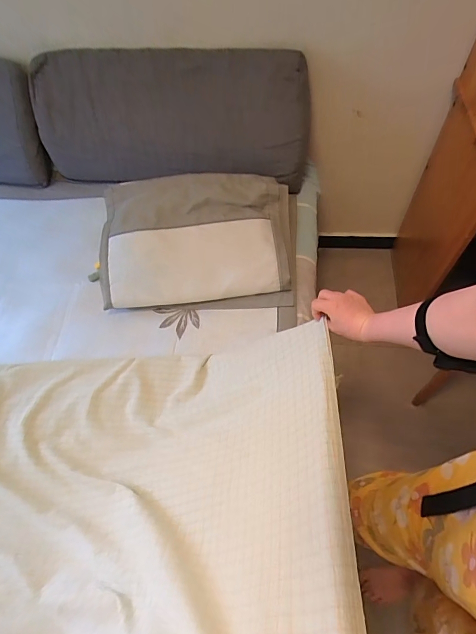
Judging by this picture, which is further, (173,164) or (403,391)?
(403,391)

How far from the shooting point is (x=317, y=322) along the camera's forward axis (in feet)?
2.33

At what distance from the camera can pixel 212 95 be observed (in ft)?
3.57

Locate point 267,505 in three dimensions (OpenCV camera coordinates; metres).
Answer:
(0.044, 0.287, 0.550)

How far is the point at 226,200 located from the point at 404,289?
0.88 m

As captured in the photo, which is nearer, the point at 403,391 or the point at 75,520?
the point at 75,520

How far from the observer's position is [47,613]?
2.182 feet

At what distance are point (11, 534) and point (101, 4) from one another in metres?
1.34

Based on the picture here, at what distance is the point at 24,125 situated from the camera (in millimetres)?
1182

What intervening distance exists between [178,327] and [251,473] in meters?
0.50

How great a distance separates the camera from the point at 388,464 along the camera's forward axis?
4.167ft

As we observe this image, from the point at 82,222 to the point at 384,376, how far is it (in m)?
1.22

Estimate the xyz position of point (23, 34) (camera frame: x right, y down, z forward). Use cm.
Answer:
(-65.8, -86.8, 110.9)

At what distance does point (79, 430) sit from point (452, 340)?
2.570ft

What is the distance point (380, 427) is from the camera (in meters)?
1.33

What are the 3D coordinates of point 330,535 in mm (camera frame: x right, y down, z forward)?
(108, 255, 421)

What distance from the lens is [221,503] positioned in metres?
0.62

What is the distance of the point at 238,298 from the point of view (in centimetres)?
102.1

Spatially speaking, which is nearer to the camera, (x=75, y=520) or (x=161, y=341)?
(x=75, y=520)

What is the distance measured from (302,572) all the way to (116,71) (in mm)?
1343

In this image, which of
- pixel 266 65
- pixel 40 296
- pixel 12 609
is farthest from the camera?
pixel 40 296

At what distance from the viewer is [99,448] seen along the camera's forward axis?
821mm

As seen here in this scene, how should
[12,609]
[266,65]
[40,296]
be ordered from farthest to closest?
[40,296] > [266,65] > [12,609]
